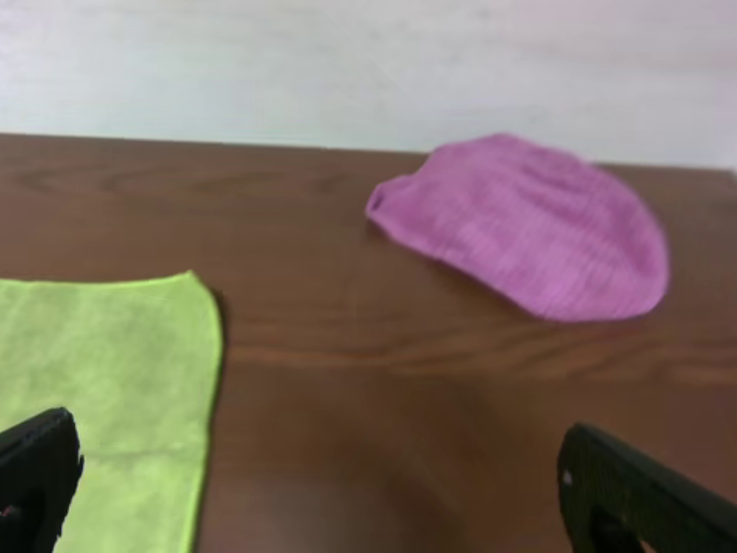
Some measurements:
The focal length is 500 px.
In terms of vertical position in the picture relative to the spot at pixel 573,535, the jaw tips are further up.
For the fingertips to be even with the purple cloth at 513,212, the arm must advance 38.6 centimeters.
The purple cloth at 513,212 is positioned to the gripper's right.
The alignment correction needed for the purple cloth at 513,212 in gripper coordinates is 18.5 centimeters to the right and 7.3 centimeters down.
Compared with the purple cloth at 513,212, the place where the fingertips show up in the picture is lower.
